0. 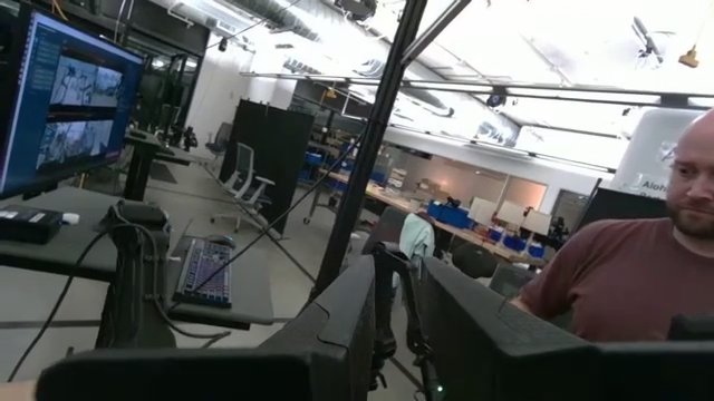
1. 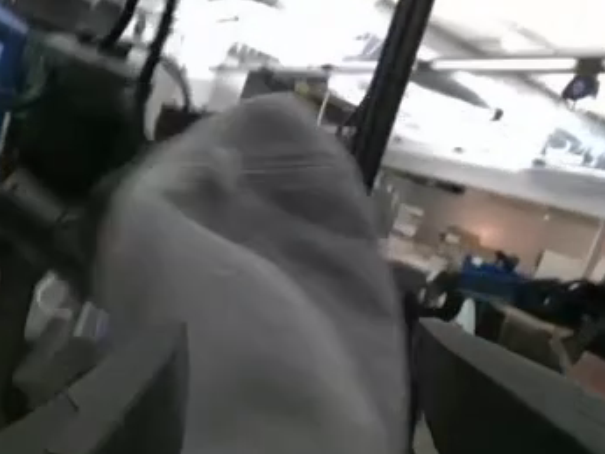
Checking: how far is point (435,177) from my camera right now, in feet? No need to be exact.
18 feet from the camera.

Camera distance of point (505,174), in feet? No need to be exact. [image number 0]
17 feet or so.

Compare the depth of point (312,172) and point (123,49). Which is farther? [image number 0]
Point (312,172), it's more distant.

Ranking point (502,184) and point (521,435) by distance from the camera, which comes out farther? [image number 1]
It would be point (502,184).

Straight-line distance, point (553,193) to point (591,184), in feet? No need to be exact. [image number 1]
roughly 1 foot

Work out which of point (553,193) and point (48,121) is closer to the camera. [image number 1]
I'd say point (48,121).

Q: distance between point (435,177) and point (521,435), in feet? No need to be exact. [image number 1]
Roughly 18 feet in a straight line.

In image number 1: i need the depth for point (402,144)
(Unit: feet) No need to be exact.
Approximately 18 feet.

